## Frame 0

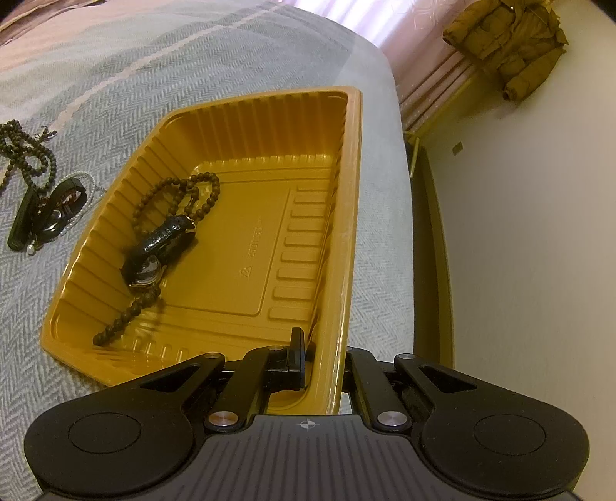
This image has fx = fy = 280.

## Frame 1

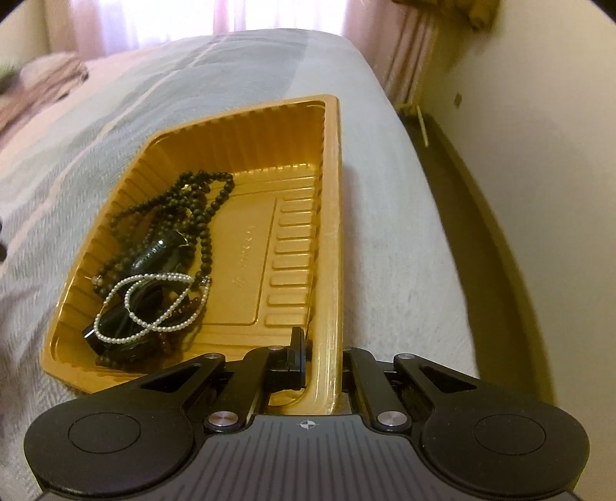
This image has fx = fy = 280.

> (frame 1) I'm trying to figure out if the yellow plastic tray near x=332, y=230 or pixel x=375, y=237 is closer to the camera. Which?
The yellow plastic tray near x=332, y=230.
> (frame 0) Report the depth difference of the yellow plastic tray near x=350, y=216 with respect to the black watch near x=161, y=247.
-7.0 centimetres.
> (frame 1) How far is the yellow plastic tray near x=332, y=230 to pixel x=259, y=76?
56.4 centimetres.
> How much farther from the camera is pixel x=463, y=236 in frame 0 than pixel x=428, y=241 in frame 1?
112.8 centimetres.
